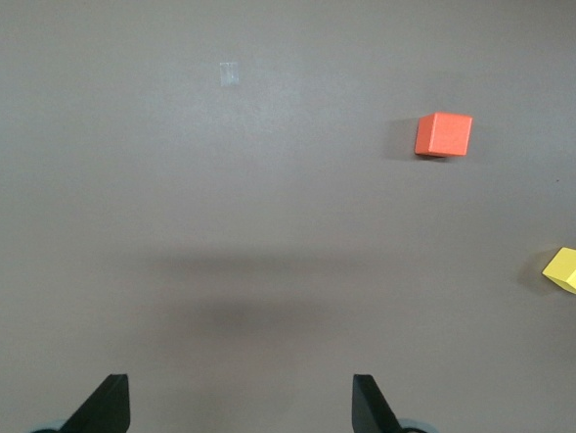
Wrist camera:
Q1. Need the left-right offset of the orange block wrt the fingertips. In centimeters, please. Return JSON. Count right as positive.
A1. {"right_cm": 23.3}

Q2. Give me the range from the camera to the orange block. In centimeters, please. Return JSON.
A2. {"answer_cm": 47.7}

Q3. End effector frame, image vertical: up or down toward the orange block? Return JSON.
A3. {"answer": "up"}

